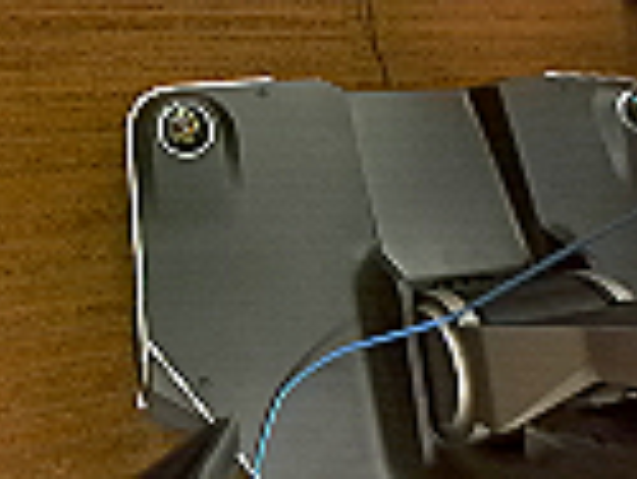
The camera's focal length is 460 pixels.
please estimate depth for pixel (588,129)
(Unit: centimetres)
The z-distance from the camera to pixel (588,129) is 58.0 centimeters.
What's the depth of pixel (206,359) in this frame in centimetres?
From the lens, pixel (206,359) is about 40.5 centimeters away.
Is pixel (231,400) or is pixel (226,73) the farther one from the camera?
Of pixel (231,400) and pixel (226,73), the more remote from the camera is pixel (226,73).
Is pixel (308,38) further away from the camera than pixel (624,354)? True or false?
true
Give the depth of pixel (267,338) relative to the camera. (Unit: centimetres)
The distance between the lens and pixel (267,338) is 41.8 centimeters.
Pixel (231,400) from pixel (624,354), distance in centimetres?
The vector from pixel (231,400) to pixel (624,354) has a length of 29.0 centimeters.
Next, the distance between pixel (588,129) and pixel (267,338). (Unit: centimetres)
A string stretched from pixel (588,129) to pixel (267,338) would measure 46.8 centimeters.
